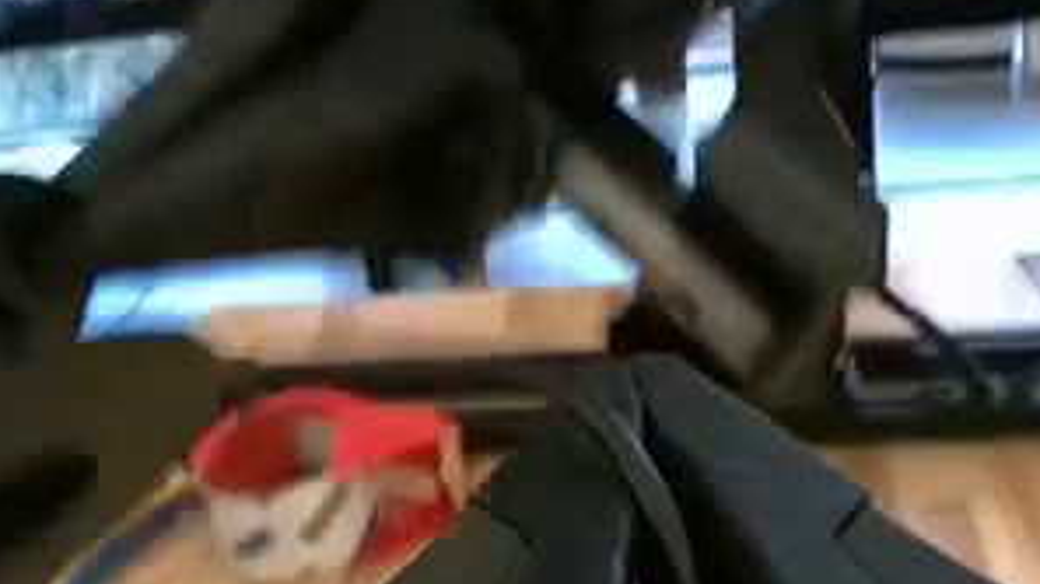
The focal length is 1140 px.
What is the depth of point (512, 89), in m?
0.18
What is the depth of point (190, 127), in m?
0.18
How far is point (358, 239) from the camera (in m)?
0.20
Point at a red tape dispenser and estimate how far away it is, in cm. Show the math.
Position in the image: (330, 477)
Edge pixels: (209, 508), (456, 440)
Size in the image = sqrt((456 - 209)**2 + (508 - 440)**2) = 256 px
Physical size ~ 12.0 cm
Distance = focal length * physical size / size in the image = 1140 * 12.0 / 256 = 53.4 cm
